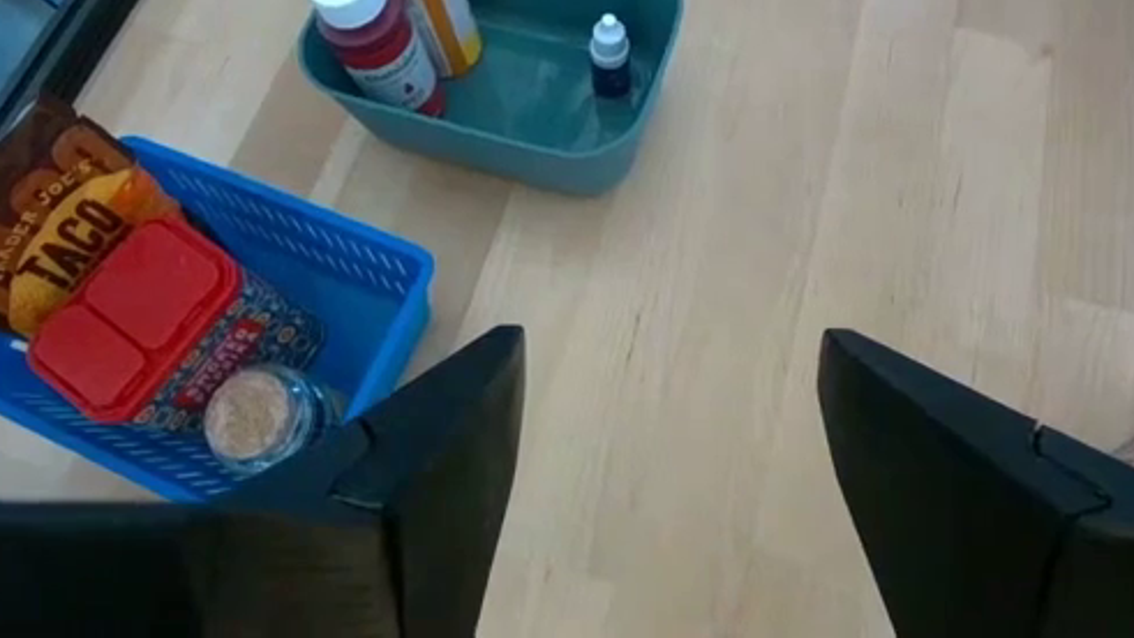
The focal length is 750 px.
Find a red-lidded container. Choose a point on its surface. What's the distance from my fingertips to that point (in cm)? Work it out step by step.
Where the fingertips would meet: pixel (669, 360), depth ≈ 11.0 cm
Red-lidded container: pixel (174, 317), depth ≈ 24.9 cm
Ahead = object depth − fingertip depth = 24.9 − 11.0 = 13.9 cm
Right of the fingertips ≈ -15.3 cm
Down from the fingertips ≈ 1.1 cm
Distance = √(ahead² + right² + down²) = √(13.9² + (-15.3)² + 1.1²) = 20.7 cm
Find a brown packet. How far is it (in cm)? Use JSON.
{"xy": [51, 197], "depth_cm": 25.1}
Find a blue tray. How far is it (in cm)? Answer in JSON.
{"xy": [340, 266], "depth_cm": 32.4}
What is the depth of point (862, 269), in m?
0.330
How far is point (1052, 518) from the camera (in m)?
0.059
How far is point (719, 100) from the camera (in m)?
0.366
